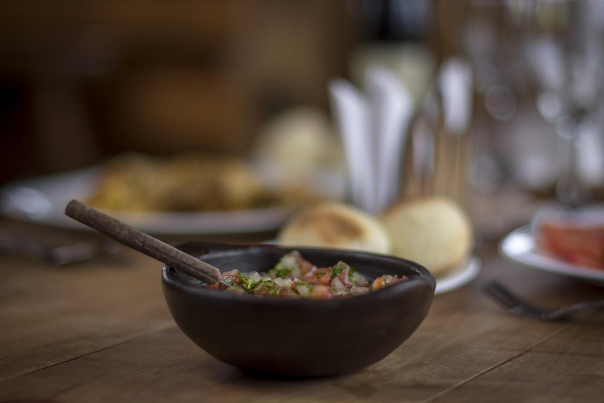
(1) Check which of the dark clay bowl at column 297, row 319 and the point at column 369, row 189 is farther from the camera.
Solution: point at column 369, row 189
(2) Check which of the wooden spoon at column 144, row 243 and the round white bread roll at column 335, row 229 is farther from the camera.
Solution: round white bread roll
(3) Check which of the point at column 401, row 233 and the point at column 193, row 205 is farther from the camera.
Solution: point at column 193, row 205
(4) Could you tell me how far apart the point at column 369, row 189 and the round white bread roll at column 335, row 229 really are (millimetres)? Number only.
Solution: 128
(5) How much distance separates the camera from the point at column 255, row 314 (millimetres)? Number only.
Solution: 493
(6) Determine the distance from the dark clay bowl at column 297, row 319 to the wooden spoon at column 144, row 243. Answer in millimetres. Number only.
Solution: 97
